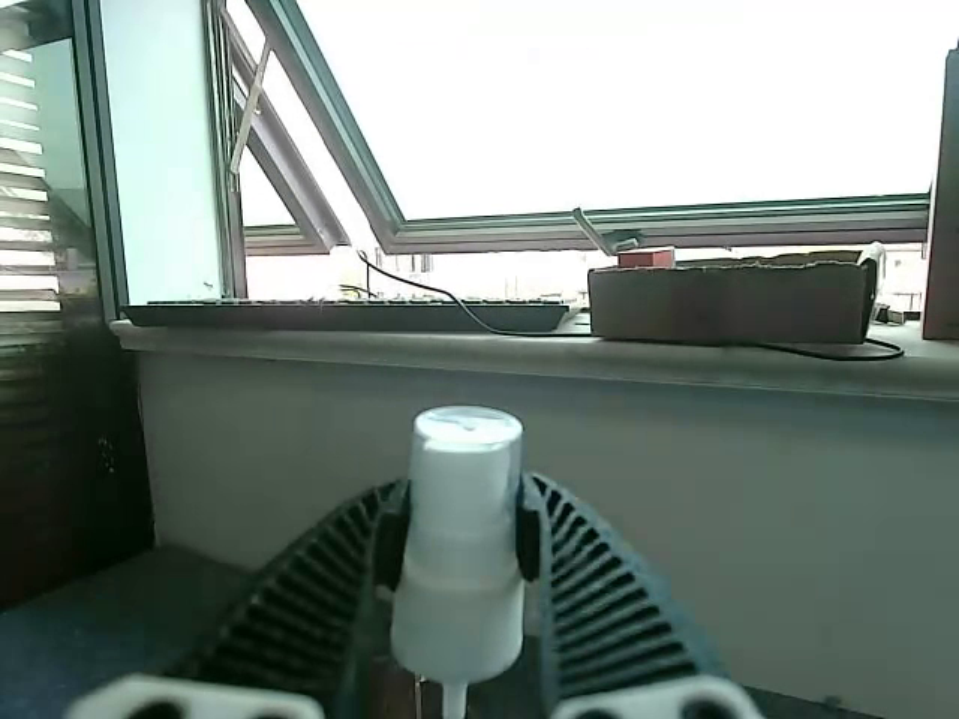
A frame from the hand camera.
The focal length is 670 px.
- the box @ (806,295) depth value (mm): 426
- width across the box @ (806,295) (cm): 5.6
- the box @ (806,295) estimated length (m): 0.184
